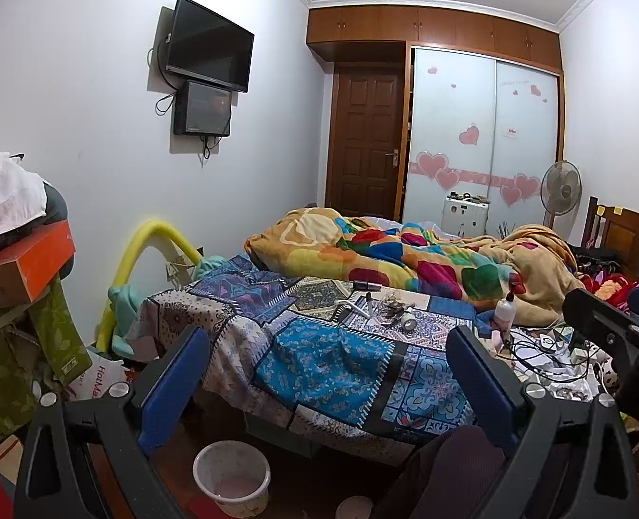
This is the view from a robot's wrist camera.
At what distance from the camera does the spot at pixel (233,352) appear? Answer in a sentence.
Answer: Its depth is about 0.60 m.
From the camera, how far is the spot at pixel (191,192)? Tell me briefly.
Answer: About 1.49 m from the camera.
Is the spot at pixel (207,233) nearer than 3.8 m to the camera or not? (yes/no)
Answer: Yes
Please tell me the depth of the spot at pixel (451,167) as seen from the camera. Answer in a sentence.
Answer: It's roughly 2.27 m from the lens.
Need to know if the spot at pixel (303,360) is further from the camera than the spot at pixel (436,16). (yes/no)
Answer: No
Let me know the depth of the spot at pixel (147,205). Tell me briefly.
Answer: Approximately 1.22 m.
